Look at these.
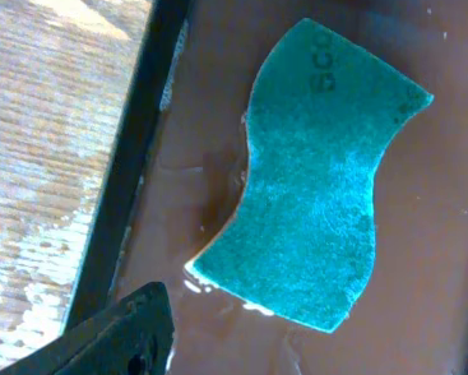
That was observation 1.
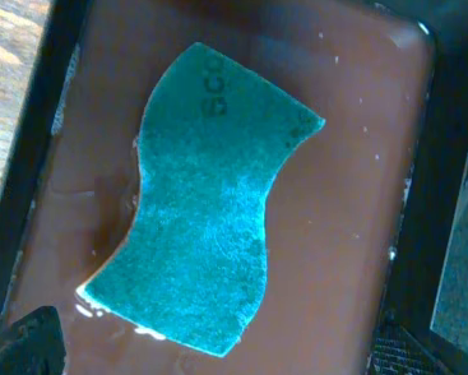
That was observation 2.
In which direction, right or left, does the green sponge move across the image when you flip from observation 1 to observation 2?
Left
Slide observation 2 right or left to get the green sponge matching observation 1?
Right
